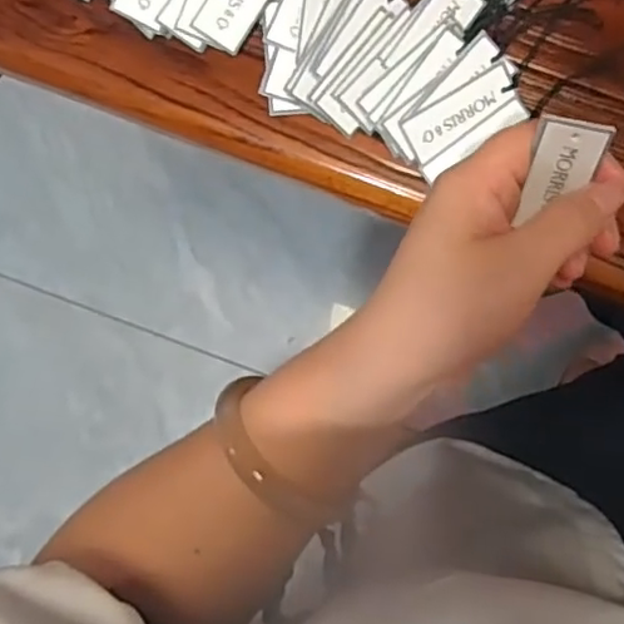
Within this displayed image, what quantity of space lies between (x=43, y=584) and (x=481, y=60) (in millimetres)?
266

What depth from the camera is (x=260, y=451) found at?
0.976 ft

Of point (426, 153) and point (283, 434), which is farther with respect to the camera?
point (426, 153)

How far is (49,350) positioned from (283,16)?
2.863 ft

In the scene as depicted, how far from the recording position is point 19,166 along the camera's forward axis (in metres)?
1.149

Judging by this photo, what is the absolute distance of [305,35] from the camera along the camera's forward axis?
33.9 cm

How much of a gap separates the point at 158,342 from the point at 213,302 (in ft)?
0.306

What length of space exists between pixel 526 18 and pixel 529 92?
3.9 centimetres

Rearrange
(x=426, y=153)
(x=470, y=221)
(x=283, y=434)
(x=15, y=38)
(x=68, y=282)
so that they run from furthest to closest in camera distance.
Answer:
(x=68, y=282) → (x=15, y=38) → (x=426, y=153) → (x=283, y=434) → (x=470, y=221)

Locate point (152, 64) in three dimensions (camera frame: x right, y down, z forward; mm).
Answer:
(-79, -122, 359)

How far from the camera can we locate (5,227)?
3.743 ft

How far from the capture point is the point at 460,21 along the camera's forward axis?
0.335 m

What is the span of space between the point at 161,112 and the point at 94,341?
0.792 metres

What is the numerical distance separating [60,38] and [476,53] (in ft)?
0.678

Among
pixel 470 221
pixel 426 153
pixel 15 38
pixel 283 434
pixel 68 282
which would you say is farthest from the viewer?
pixel 68 282

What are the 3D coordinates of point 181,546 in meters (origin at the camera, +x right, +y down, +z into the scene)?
(-0.049, 0.088, 0.309)

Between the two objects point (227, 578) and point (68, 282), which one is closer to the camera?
point (227, 578)

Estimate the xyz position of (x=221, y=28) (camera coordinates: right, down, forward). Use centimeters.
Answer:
(-4.4, -13.7, 34.8)

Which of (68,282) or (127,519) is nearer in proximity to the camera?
(127,519)

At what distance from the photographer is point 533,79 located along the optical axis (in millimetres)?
338

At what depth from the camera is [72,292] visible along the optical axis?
1.119m

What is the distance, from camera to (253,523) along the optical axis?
1.015ft

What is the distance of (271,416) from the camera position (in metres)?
0.296
